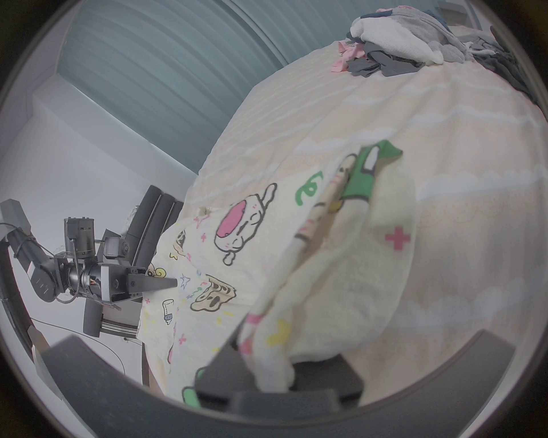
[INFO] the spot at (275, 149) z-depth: 207 millimeters.
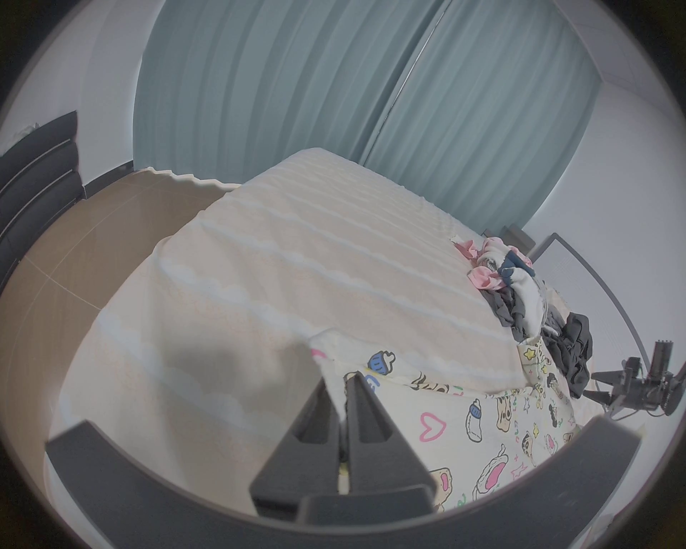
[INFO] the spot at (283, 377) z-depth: 113 millimeters.
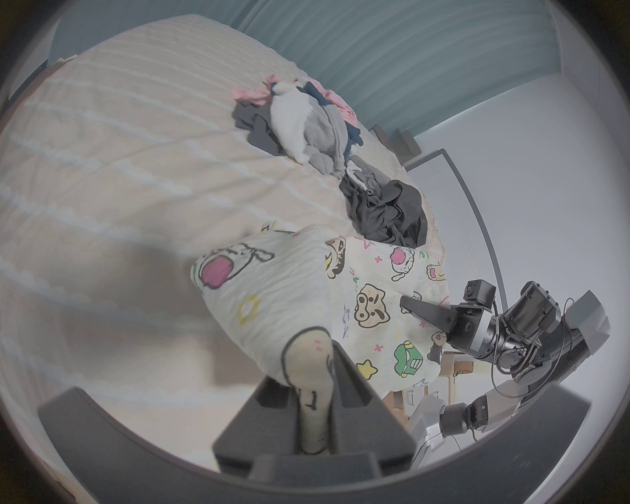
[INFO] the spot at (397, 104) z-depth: 1099 millimeters.
